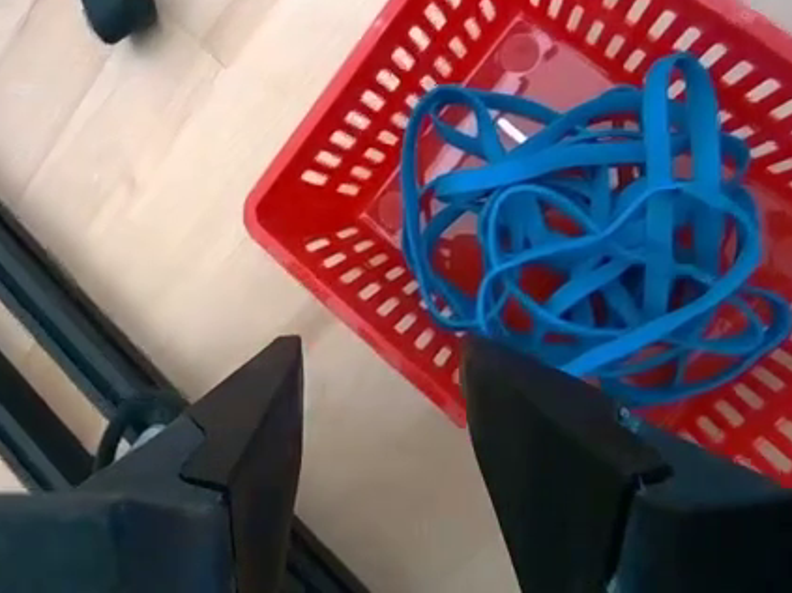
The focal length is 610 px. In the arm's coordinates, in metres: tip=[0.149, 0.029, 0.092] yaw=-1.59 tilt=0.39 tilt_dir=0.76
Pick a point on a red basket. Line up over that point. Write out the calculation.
Red basket: pixel (523, 55)
Going straight down, the gripper lands at: (427, 305)
Error right in the image ≈ 0.027 m
Error up in the image ≈ 0.079 m
Image right, in the arm's axes = (cos(yaw), sin(yaw)) = (cos(-1.59), sin(-1.59)) = (-0.019, -1.000)
Image up, in the arm's axes = (-sin(yaw), cos(yaw)) = (1.000, -0.019)
Move = error right × image right + error up × image up = 0.027 × (-0.019, -1.000) + 0.079 × (1.000, -0.019) = (0.078, -0.029) m
Goal = tip + move = (0.149, 0.029) + (0.078, -0.029) = (0.227, 0.000) m
Length of the move = √(0.078² + (-0.029)²) = 0.083 m
Lined up already (within 0.02 m)? 0.083 ≥ 0.02, so no
